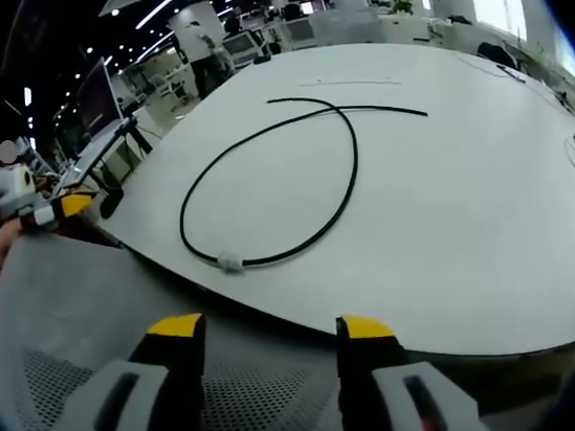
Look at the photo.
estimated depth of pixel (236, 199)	13.0 inches
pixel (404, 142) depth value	11.9 inches
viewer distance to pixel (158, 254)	12.2 inches
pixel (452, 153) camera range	10.3 inches
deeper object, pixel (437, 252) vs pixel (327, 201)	pixel (327, 201)
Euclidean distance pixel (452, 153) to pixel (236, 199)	13.7 inches
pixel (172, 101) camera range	157.3 inches
